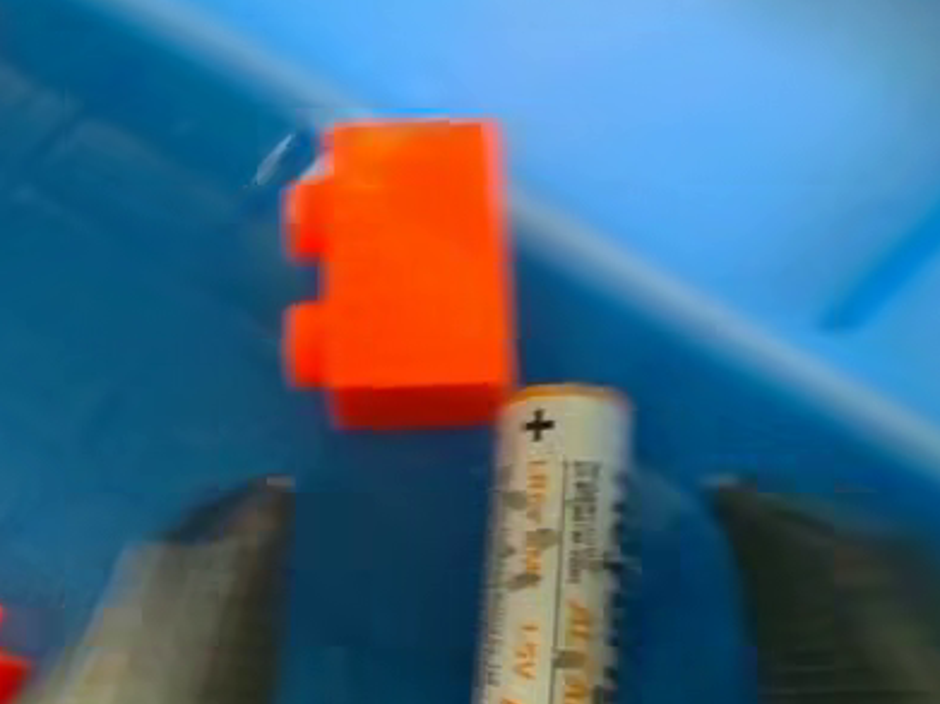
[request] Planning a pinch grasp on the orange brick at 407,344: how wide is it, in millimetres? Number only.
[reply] 22
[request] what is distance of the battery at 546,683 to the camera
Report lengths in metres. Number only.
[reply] 0.102
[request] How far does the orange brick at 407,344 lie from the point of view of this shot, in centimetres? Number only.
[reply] 10.8
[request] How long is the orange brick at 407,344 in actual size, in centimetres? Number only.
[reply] 3.6
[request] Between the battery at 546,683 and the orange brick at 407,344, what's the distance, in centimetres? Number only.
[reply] 4.0
